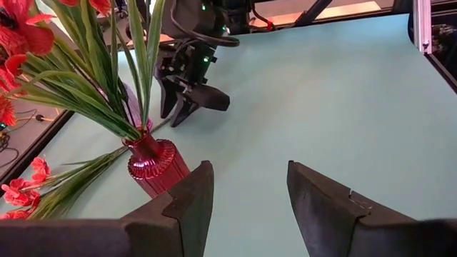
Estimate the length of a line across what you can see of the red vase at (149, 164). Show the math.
Real size ≈ 5.9 cm
Endpoints: (132, 177), (176, 146)
Size in pixels = √((176 − 132)² + (177 − 146)²) = 54 px
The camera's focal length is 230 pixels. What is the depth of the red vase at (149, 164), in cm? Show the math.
Distance from the camera = focal length × real size ÷ size in pixels = 230 × 5.9 ÷ 54 = 25.1 cm
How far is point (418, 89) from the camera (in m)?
0.367
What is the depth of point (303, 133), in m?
0.353
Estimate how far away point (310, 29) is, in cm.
56.8
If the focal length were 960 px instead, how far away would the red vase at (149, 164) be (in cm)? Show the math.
Distance from the camera = focal length × real size ÷ size in pixels = 960 × 5.9 ÷ 54 = 104.9 cm
